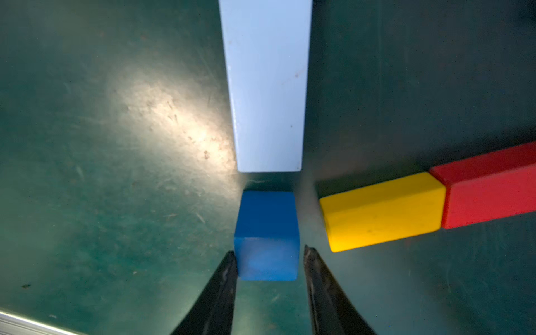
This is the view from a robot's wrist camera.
Q1. Based on this wrist cam shot, is the yellow block at (383, 208) left of where the TCP is now? Write 1 for yes and 0 for no.
A1. 0

Q2. What movement along the gripper's own three axes takes its tips to the dark blue cube? Reply in plain English.
A2. About 4 millimeters left, 27 millimeters up and 5 millimeters forward.

Q3. how far left or right do the fingers have to go to be in line with the light blue block at (267, 87)
Reply in plain English.
A3. It's 5 millimeters left.

Q4. How far away along the pointing direction is the yellow block at (383, 208) from the gripper fingertips? Reply in plain English.
A4. Around 13 millimeters to go.

Q5. Which direction along the image's vertical axis must the gripper shift to point at the yellow block at (383, 208)? Reply in plain English.
A5. It's up.

